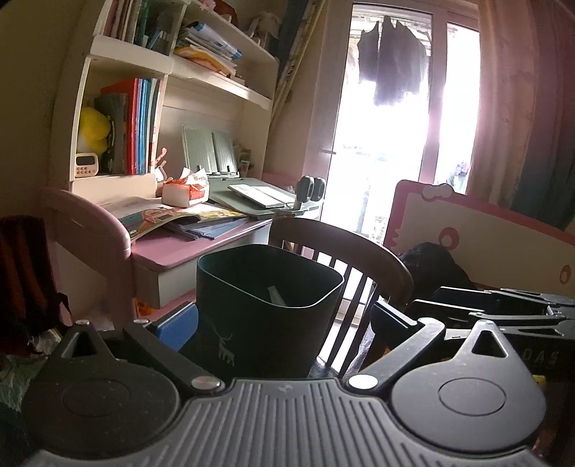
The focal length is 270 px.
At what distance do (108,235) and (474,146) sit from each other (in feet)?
5.023

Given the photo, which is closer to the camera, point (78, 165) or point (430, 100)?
point (78, 165)

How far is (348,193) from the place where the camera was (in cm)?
162.4

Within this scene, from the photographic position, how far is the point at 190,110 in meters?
1.040

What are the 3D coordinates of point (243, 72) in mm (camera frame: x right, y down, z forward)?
(-226, -916, 1272)

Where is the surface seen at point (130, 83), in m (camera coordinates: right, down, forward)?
(-0.416, -0.419, 0.552)

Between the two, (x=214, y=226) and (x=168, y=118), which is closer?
(x=214, y=226)

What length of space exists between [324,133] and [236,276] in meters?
1.186

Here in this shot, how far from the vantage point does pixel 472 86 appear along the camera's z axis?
1050 millimetres

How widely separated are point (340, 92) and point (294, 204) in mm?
931

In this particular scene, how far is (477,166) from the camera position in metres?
1.090

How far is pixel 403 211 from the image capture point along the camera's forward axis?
4.036 ft

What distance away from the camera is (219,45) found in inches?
30.76

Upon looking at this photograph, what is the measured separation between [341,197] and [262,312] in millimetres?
1381

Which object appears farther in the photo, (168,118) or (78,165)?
(168,118)

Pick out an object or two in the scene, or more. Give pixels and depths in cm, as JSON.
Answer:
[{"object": "pink desk", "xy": [201, 244], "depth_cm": 51.5}, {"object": "bed headboard", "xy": [485, 237], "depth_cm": 108.0}, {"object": "dark green trash bin", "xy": [266, 305], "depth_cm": 34.2}, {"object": "bright balcony door", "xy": [392, 144], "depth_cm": 149.5}, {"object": "tissue packet", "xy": [185, 190], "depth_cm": 65.6}, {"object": "wooden chair", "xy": [359, 252], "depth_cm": 62.1}]

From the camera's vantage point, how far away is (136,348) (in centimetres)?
7.4

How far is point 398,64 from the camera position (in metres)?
1.427
